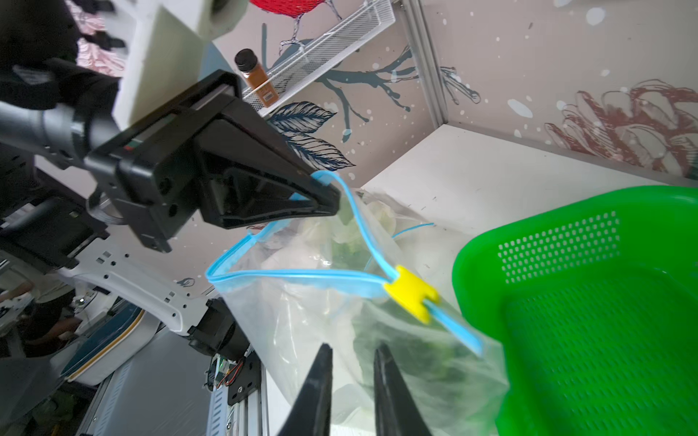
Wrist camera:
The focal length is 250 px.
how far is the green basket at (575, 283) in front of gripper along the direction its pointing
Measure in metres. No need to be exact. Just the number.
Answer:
0.20
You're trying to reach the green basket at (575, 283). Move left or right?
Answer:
right
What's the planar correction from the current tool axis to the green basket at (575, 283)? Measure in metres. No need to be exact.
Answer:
0.30 right / 0.14 down
